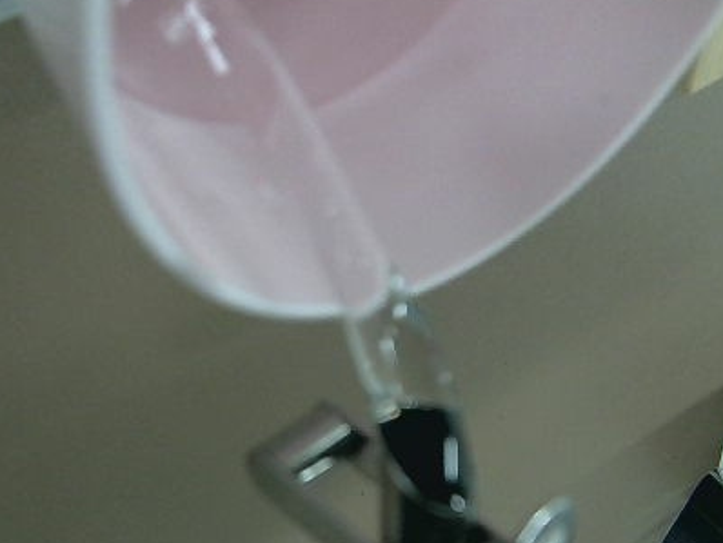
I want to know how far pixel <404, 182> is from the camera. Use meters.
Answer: 0.108
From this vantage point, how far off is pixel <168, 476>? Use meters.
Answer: 0.315
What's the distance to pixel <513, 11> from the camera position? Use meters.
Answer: 0.111
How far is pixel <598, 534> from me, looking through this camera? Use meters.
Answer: 0.804
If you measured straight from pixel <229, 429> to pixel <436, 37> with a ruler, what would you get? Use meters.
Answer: 0.231
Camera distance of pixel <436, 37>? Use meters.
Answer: 0.117
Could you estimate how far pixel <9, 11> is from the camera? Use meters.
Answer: 0.138
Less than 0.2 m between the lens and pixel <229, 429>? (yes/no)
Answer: No
